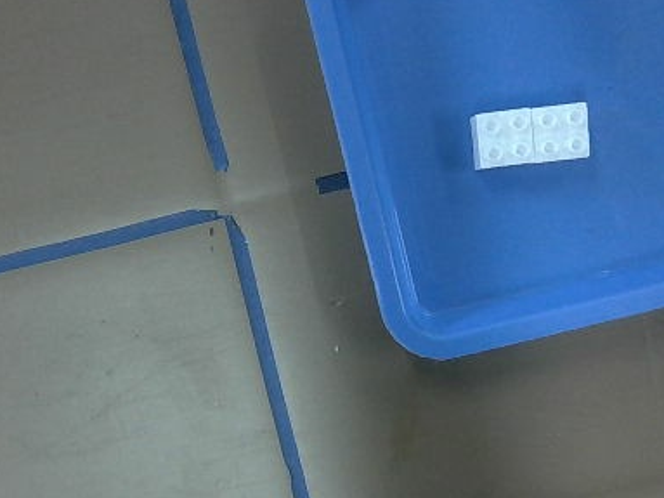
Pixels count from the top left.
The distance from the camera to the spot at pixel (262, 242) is 504 mm.
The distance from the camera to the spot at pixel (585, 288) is 497 mm.
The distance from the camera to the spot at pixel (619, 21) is 499 mm.
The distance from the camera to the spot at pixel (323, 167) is 502 mm.
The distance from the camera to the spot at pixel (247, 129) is 500 mm.
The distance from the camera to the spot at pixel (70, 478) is 509 mm.
